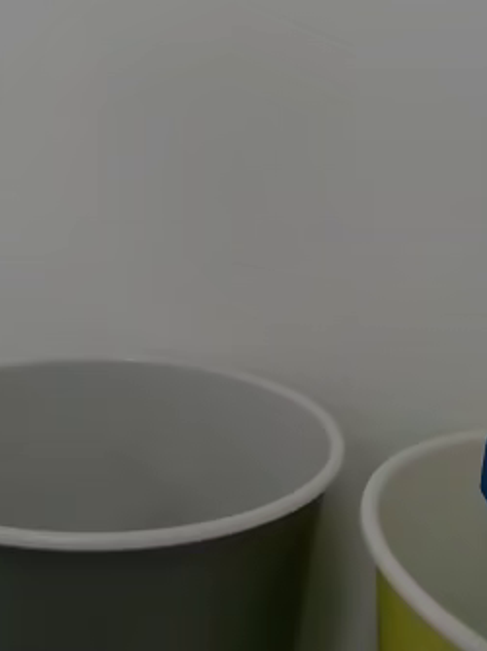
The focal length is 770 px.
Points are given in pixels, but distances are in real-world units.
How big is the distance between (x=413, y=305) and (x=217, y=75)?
0.15 metres

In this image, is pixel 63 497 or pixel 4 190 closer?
pixel 63 497

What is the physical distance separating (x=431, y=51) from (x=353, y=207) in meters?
0.08

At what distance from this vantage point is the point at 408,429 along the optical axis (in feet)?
1.27

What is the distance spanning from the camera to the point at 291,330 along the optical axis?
1.303ft

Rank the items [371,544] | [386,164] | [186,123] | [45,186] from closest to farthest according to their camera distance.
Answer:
[371,544] < [386,164] < [186,123] < [45,186]

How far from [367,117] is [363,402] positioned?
0.460ft

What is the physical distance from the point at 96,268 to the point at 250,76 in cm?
14.3

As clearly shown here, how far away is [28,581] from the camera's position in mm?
245

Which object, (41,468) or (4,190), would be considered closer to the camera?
(41,468)

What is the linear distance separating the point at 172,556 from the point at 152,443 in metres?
0.17

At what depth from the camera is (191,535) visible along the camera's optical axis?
25.0cm

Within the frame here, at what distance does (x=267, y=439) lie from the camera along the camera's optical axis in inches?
15.05

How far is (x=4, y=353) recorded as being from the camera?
490 millimetres

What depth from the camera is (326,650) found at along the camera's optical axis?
43.3 cm

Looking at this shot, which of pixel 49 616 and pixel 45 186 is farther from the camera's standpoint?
pixel 45 186

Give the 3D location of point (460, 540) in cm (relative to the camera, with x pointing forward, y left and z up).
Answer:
(33.2, -8.9, -8.8)

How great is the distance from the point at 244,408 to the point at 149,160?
0.470ft

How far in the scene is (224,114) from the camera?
0.39m

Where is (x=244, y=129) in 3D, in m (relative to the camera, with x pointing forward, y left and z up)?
(0.387, -0.001, 0.101)

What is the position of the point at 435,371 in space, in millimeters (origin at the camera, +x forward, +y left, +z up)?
(372, -91, -21)

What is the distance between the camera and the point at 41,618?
0.825 feet

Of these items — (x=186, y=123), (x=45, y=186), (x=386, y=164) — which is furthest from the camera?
(x=45, y=186)
